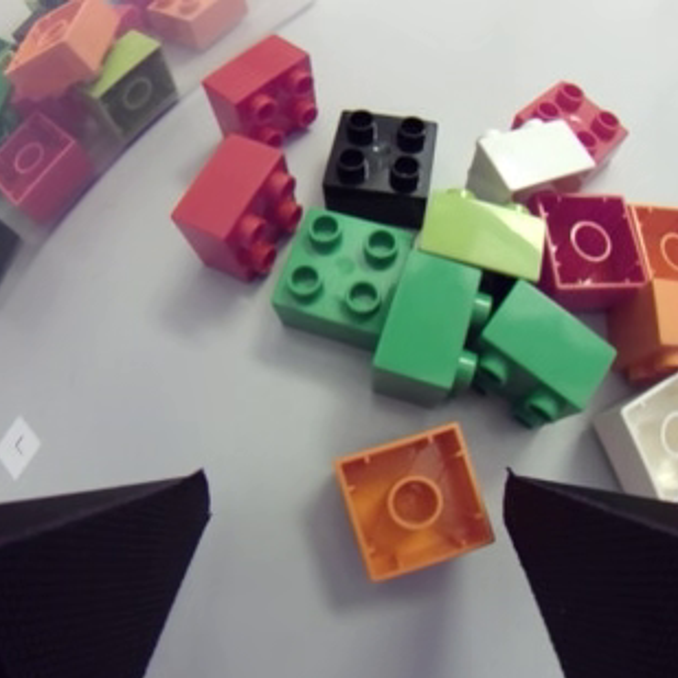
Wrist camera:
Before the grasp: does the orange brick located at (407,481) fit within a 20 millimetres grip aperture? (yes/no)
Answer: No.
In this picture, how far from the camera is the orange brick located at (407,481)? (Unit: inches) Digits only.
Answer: 4.6
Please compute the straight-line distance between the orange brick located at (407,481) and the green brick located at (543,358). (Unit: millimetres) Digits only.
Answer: 44
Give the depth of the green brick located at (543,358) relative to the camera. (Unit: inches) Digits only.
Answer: 4.4
